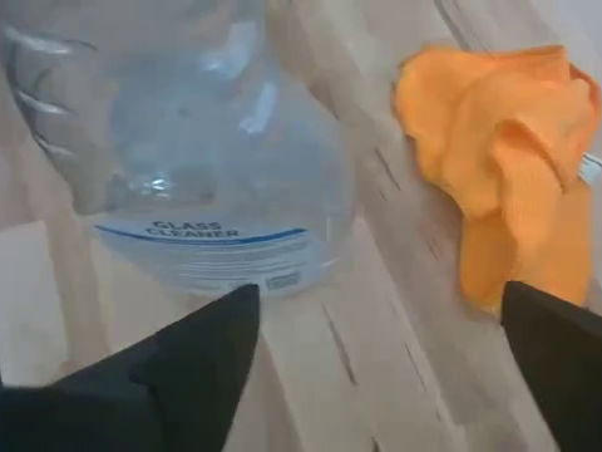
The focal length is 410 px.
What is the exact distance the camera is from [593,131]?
0.267m

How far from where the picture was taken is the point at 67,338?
25.1 cm

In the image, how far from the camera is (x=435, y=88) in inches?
11.68

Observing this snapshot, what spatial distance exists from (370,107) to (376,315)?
155mm

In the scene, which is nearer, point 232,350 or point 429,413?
point 232,350

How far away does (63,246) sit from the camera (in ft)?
0.882

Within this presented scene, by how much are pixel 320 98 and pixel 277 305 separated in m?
0.156

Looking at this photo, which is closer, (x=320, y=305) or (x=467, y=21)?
(x=320, y=305)

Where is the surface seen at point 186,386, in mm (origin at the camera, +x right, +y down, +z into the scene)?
(-19, 26, 68)

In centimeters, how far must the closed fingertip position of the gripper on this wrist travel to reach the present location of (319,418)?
16.0

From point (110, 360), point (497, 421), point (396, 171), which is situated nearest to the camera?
point (110, 360)

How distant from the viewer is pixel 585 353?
0.070 metres

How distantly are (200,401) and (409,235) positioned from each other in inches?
8.69

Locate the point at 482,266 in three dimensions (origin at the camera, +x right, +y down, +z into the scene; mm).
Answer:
(113, 25, 244)

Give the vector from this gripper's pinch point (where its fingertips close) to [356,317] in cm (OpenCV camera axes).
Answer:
(1.4, 3.8, 14.8)

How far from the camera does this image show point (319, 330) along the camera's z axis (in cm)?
25.3

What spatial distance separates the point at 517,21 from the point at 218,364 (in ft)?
1.254

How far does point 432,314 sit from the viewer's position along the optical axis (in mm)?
256

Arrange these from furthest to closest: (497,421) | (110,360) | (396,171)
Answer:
1. (396,171)
2. (497,421)
3. (110,360)

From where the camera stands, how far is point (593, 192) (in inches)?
11.14

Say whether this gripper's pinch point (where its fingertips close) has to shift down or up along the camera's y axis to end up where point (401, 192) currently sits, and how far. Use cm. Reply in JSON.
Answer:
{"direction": "up", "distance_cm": 4.3}

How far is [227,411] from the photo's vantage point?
0.087 m

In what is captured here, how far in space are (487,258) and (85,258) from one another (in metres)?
0.249

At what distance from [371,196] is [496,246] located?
89 millimetres

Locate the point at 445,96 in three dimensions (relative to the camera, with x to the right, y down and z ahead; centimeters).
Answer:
(10.7, -9.6, 29.3)

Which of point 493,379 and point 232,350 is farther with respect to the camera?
point 493,379

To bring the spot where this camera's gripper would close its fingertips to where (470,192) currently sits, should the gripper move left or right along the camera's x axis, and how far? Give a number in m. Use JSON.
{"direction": "right", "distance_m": 0.083}
